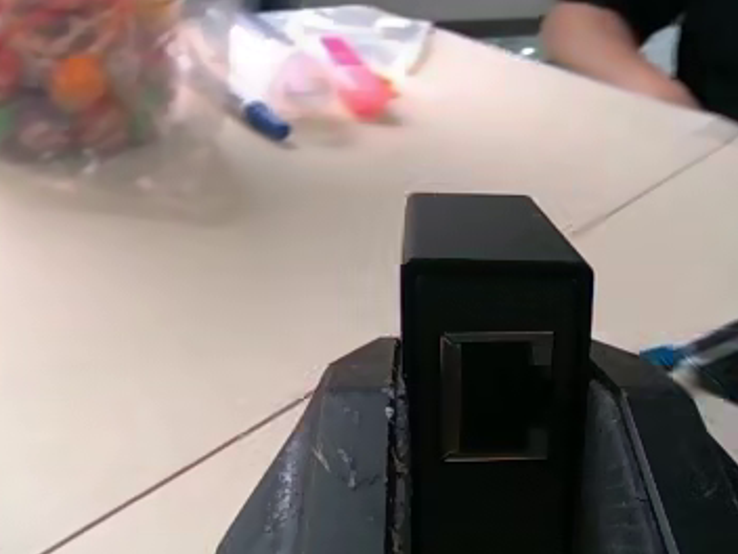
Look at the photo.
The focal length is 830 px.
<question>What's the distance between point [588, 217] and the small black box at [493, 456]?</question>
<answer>356 millimetres</answer>
